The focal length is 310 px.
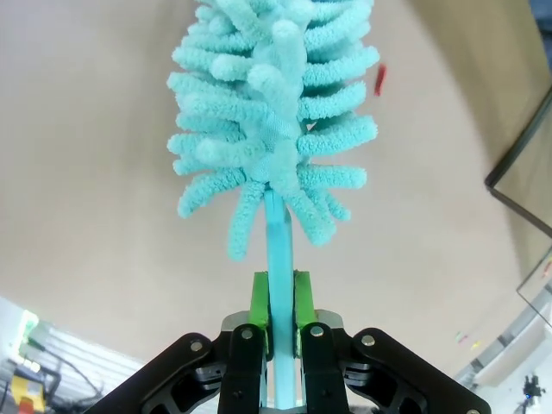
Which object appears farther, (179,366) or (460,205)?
(460,205)

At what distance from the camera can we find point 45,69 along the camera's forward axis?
0.147 metres

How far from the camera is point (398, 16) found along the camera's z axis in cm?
19.3

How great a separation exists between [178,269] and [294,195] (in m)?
0.176

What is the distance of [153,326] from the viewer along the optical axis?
27.8cm

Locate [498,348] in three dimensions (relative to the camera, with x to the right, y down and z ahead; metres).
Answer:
(1.166, 0.723, 1.247)

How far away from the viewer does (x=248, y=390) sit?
0.271ft

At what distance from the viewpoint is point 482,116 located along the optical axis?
0.262m

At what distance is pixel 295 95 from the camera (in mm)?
100

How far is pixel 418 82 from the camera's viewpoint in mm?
226

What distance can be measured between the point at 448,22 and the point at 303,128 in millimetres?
211

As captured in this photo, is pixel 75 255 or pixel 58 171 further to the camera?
pixel 75 255

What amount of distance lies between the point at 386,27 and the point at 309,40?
0.466 feet

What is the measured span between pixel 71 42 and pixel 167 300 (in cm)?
22.5

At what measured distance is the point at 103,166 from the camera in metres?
0.193

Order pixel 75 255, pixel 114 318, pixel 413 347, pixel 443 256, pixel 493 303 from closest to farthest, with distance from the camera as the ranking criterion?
1. pixel 75 255
2. pixel 114 318
3. pixel 443 256
4. pixel 413 347
5. pixel 493 303

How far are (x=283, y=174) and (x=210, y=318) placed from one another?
0.756 ft

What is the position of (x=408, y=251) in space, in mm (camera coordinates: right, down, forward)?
(146, 44, 326)

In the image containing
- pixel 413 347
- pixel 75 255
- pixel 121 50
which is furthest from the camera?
pixel 413 347

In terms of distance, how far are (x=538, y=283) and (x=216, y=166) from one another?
84.7 cm

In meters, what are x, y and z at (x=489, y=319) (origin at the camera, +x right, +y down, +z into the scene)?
(0.464, 0.235, 0.546)

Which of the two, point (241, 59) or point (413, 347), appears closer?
point (241, 59)

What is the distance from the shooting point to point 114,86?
17.0 centimetres
